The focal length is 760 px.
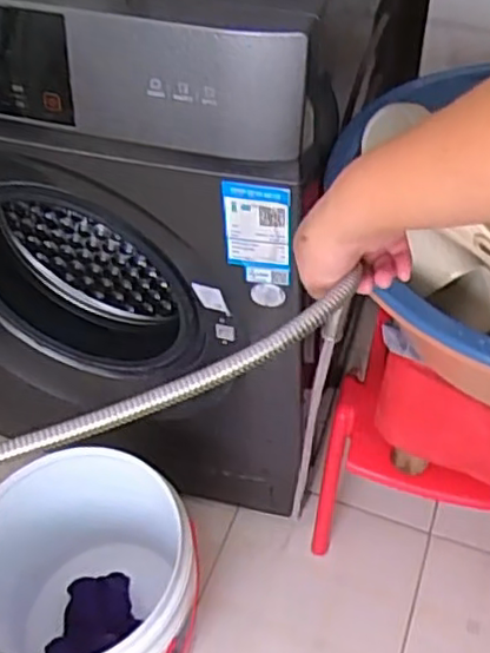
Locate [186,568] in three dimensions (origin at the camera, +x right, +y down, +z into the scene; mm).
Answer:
(-67, 281, 933)

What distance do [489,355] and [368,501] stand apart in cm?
71.7

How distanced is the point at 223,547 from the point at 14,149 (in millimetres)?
718

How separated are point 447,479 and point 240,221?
45.5 cm

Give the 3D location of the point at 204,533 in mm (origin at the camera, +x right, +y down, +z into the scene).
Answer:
(-62, 322, 1246)

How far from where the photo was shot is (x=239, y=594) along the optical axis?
117.0 cm

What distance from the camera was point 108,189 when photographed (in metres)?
0.776

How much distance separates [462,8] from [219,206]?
0.555 meters

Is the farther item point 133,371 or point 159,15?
point 133,371

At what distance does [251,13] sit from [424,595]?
35.42 inches

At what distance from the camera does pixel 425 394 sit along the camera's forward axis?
0.831 m

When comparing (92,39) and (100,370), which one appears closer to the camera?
(92,39)

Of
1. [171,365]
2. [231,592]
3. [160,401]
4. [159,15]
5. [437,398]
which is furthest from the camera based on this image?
[231,592]

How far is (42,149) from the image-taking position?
75.9 centimetres

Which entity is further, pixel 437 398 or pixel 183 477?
pixel 183 477

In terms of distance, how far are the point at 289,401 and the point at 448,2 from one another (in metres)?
0.614

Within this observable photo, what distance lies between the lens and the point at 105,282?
1301 mm

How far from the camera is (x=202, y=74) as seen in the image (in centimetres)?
64.0

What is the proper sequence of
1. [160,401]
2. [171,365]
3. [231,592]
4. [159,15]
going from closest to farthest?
[160,401]
[159,15]
[171,365]
[231,592]

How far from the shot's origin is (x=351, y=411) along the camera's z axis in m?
1.060

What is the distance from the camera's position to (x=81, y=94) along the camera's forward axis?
0.688 m

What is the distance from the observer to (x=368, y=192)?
1.445 ft

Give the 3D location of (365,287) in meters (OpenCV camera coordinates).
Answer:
(0.083, -0.028, 0.524)
